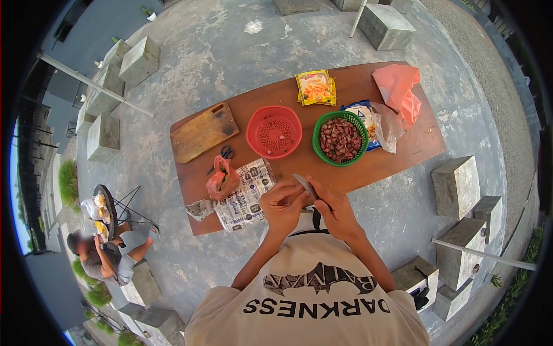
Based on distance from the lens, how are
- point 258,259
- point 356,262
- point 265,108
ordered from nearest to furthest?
point 356,262, point 258,259, point 265,108

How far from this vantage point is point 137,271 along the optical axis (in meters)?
1.30

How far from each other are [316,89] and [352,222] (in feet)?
2.07

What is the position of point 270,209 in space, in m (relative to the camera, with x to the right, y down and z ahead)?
(-0.021, 0.074, 0.325)

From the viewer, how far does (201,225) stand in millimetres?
780

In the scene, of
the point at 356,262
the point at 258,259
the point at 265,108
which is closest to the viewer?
the point at 356,262

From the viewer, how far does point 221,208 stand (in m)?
0.74

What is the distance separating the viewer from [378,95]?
74.7 centimetres

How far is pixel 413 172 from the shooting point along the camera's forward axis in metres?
1.42

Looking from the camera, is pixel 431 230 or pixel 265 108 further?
pixel 431 230

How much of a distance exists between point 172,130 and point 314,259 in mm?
895

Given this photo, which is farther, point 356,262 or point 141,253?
point 141,253

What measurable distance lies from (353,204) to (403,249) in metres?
0.81

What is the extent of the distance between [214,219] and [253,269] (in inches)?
18.44

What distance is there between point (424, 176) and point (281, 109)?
1.67 metres

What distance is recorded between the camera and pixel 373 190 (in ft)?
4.73

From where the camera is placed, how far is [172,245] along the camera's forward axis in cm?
156.4

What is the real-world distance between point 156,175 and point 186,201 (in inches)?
47.32

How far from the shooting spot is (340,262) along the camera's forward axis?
318 millimetres

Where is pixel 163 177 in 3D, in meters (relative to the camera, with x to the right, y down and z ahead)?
(-1.268, 0.079, 1.587)

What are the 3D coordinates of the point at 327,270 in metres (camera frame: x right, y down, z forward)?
(0.089, 0.195, 0.299)

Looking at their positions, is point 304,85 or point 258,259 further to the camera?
point 304,85

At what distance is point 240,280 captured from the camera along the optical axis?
0.38 metres
